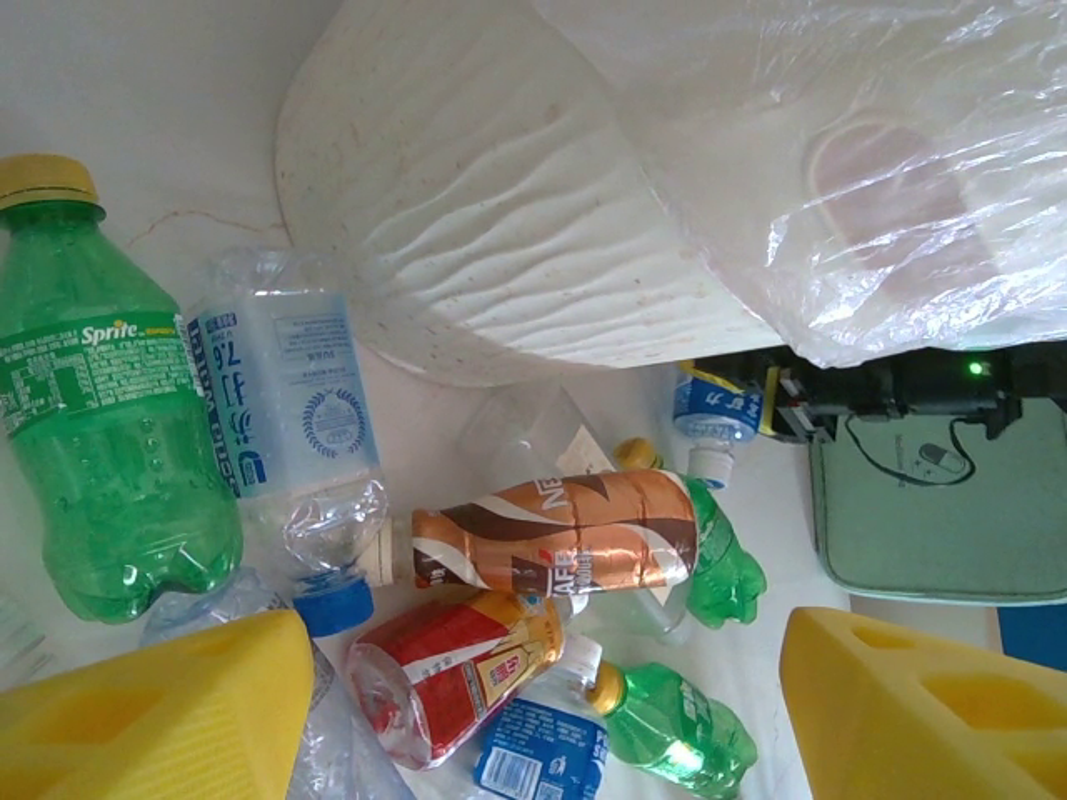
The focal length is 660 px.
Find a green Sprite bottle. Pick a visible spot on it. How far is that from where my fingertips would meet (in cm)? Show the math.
Where the fingertips would meet: pixel (545, 642), depth ≈ 9.4 cm
Green Sprite bottle: pixel (102, 404), depth ≈ 20.8 cm
Ahead = object depth - fingertip depth = 20.8 - 9.4 = 11.4 cm
Right of the fingertips ≈ -14.0 cm
Down from the fingertips ≈ -3.3 cm
Total distance = sqrt(ahead^2 + right^2 + down^2) = sqrt(11.4^2 + (-14.0)^2 + (-3.3)^2) = 18.4 cm
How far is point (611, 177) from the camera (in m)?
0.191
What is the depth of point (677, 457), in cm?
52.9
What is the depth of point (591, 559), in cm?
30.4
